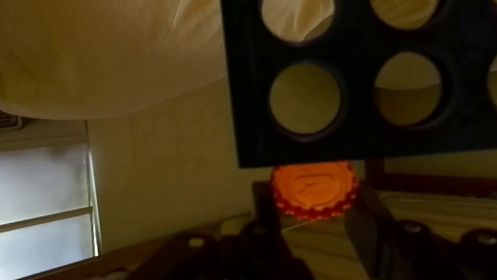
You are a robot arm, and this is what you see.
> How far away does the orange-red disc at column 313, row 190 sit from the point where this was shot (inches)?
6.0
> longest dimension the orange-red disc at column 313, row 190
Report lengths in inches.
1.2
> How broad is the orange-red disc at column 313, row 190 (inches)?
0.8
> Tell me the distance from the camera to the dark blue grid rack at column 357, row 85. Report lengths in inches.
5.7
